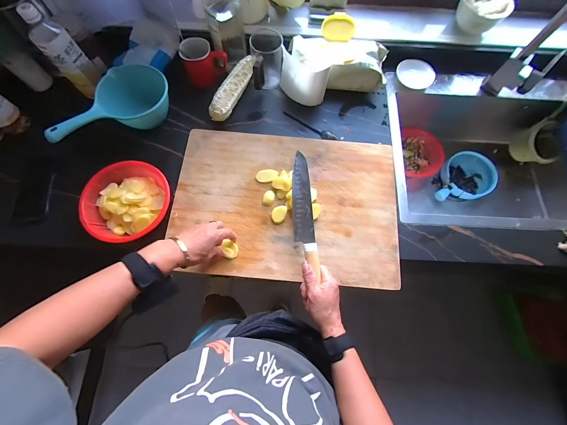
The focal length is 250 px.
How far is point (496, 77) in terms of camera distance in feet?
2.187

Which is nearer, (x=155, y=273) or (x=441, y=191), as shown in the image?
(x=155, y=273)

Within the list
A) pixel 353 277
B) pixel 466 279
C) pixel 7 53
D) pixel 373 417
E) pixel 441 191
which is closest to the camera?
pixel 373 417

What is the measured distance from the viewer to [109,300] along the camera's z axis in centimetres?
32.2

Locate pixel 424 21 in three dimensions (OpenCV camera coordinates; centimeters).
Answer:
(42.1, -56.9, 74.2)

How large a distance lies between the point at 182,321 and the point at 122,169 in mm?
888

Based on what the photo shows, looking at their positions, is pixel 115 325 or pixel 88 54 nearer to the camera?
pixel 88 54

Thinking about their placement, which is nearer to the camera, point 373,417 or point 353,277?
point 373,417

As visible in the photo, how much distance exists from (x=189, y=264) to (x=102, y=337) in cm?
102.6

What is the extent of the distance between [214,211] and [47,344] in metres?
0.330

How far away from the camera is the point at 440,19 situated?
72.9 centimetres

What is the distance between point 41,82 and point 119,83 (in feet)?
0.885

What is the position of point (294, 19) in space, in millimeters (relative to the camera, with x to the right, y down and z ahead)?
(30, -548, 708)

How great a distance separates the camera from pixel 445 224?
0.586 metres

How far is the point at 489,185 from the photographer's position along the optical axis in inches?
30.96

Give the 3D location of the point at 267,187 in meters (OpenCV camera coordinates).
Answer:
(-0.036, -0.056, 0.570)

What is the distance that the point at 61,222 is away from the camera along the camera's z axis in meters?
0.583

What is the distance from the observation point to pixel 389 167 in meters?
0.589

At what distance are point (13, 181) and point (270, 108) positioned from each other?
0.618m

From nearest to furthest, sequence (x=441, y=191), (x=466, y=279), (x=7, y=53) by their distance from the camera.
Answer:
1. (x=7, y=53)
2. (x=441, y=191)
3. (x=466, y=279)

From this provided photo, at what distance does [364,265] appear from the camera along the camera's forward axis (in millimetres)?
523

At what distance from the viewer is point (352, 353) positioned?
387 mm

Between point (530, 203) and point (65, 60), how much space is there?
1341 mm
